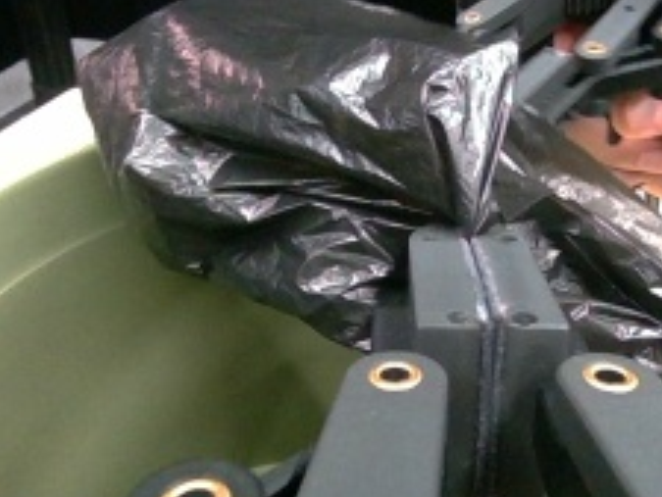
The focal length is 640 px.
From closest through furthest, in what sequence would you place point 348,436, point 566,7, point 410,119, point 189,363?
1. point 348,436
2. point 410,119
3. point 566,7
4. point 189,363

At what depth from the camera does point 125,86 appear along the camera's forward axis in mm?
142

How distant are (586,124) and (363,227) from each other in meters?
0.146

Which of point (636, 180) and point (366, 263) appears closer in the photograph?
point (366, 263)

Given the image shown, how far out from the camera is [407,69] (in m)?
0.120

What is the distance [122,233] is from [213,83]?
0.359ft

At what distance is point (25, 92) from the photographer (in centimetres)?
179.2

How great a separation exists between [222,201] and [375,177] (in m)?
0.029

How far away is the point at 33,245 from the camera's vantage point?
206mm

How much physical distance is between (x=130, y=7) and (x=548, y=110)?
58.83 inches

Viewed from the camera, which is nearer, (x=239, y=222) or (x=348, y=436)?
(x=348, y=436)

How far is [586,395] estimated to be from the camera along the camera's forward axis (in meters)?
0.063

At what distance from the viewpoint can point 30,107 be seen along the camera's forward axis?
1.742 metres

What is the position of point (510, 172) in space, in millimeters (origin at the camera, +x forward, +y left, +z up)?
(123, -36, 15)

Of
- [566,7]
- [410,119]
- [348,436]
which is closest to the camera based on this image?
[348,436]

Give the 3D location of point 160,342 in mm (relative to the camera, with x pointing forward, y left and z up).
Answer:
(242, 61, -34)

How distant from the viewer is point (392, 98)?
11.7 centimetres

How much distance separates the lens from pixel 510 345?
0.079 m

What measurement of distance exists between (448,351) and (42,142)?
1.808ft

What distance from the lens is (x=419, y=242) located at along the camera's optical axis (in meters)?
0.103

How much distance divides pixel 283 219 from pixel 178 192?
0.067 ft

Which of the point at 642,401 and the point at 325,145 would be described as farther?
the point at 325,145

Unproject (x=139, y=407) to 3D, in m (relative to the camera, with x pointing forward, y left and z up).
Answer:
(0.240, 0.068, -0.057)
